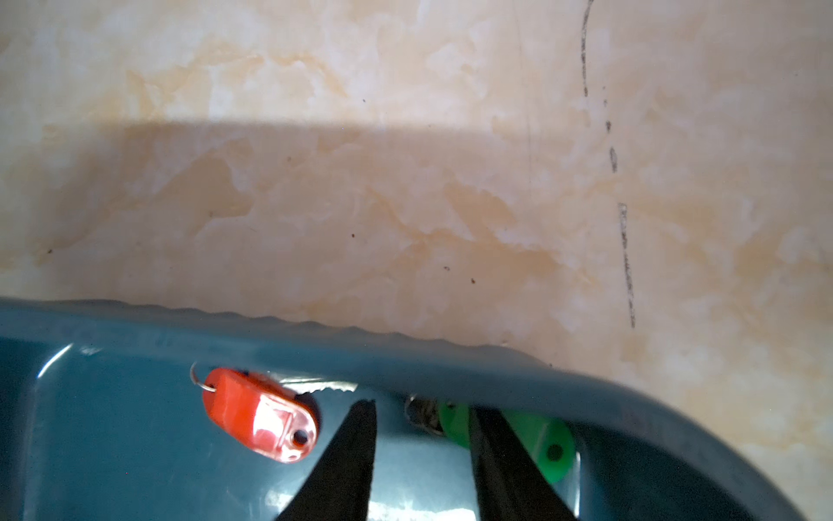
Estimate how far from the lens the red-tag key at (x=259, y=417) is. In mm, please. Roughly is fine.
Roughly 109 millimetres.
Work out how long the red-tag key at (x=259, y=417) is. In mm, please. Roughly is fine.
Roughly 54 millimetres.
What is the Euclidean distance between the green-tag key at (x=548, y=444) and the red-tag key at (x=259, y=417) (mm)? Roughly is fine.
Roughly 106 millimetres.
